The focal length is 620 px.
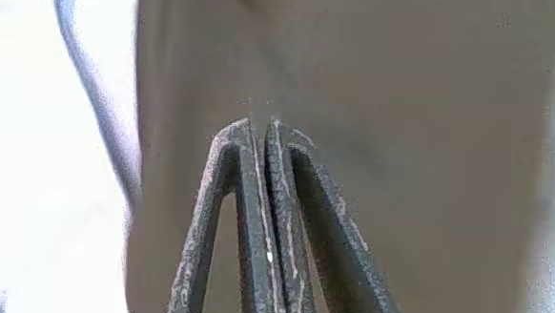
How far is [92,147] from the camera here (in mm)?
458

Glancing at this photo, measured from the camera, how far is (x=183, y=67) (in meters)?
0.419

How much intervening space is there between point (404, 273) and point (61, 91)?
289 mm

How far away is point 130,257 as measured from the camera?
1.453 ft

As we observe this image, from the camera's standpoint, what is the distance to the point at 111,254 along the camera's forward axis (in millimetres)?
456

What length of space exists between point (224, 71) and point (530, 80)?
0.618 ft

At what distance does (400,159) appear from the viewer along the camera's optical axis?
0.381 meters

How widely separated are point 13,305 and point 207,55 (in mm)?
274

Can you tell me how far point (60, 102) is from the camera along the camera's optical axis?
0.469 meters

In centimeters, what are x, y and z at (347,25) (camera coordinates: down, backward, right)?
(-8.3, -39.3, 4.2)

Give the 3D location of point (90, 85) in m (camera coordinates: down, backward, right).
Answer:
(-0.054, -0.459, -0.145)

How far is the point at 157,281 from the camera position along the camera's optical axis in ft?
1.410

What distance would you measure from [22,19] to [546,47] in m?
0.386

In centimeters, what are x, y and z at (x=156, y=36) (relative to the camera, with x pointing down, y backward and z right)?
(-8.4, -42.6, -8.6)

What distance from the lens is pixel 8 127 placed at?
488mm

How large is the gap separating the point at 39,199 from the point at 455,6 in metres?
0.339

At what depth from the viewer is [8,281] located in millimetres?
496

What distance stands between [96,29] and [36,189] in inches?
5.45
